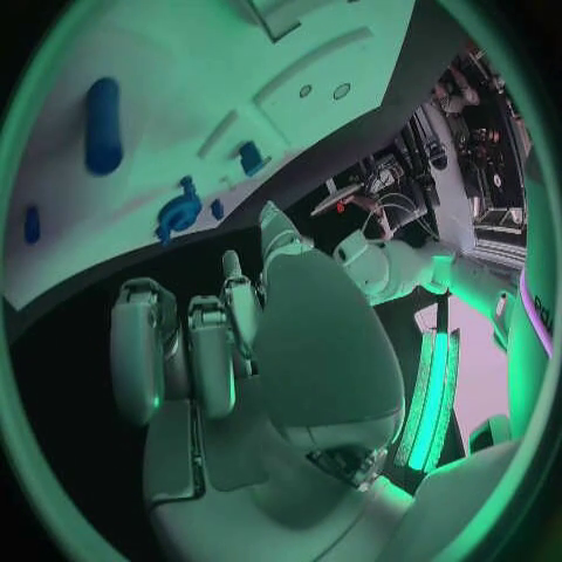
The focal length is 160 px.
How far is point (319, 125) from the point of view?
0.17m

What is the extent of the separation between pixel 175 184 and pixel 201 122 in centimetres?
6.9

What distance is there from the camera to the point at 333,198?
1399 mm

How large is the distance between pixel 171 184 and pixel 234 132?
0.08 meters

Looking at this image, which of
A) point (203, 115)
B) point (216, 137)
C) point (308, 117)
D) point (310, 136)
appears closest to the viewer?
point (203, 115)

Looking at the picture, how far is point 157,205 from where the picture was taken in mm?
142

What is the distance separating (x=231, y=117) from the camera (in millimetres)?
101

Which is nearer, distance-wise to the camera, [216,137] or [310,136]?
[216,137]

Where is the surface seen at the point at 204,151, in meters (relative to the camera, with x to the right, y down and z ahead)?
(-0.066, -0.095, 0.118)

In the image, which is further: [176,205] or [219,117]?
[176,205]

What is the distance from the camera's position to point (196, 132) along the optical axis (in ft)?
0.31

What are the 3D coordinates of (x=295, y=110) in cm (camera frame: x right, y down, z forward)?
(1.9, -13.6, 12.2)

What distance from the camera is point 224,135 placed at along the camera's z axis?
0.11 metres

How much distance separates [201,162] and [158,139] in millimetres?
60

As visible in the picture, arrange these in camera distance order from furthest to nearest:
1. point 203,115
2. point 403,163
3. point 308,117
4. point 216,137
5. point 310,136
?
point 403,163 > point 310,136 > point 308,117 > point 216,137 > point 203,115

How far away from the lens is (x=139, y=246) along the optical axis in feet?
0.60

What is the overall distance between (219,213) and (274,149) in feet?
0.38

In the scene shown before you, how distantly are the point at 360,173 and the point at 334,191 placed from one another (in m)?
0.28

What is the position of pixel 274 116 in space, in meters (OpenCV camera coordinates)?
(-0.002, -0.125, 0.120)

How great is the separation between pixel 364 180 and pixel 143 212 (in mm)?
1534

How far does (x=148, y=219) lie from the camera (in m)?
0.15

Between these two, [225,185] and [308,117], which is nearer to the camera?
[308,117]

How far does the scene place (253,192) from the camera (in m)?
0.30
